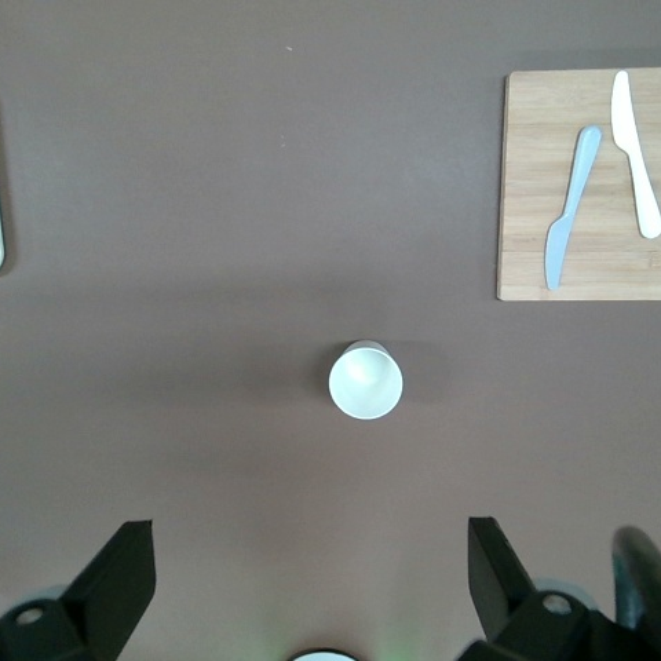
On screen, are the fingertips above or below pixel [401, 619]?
above
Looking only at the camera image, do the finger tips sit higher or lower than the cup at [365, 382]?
lower
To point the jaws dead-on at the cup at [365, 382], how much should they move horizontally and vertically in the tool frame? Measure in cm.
right by 3.7 / down by 4.6
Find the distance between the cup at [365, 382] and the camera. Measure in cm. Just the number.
60.0
